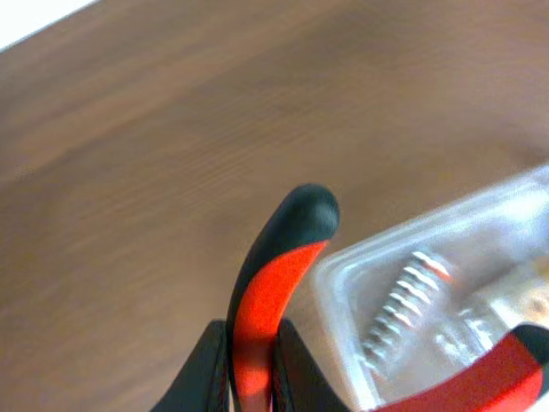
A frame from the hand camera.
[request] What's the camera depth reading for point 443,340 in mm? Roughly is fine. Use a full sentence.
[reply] From the look of it, point 443,340 is 340 millimetres from the camera.
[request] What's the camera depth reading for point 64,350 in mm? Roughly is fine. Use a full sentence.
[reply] From the look of it, point 64,350 is 343 millimetres from the camera.
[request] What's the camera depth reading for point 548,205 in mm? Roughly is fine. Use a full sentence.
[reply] From the look of it, point 548,205 is 356 millimetres from the camera.
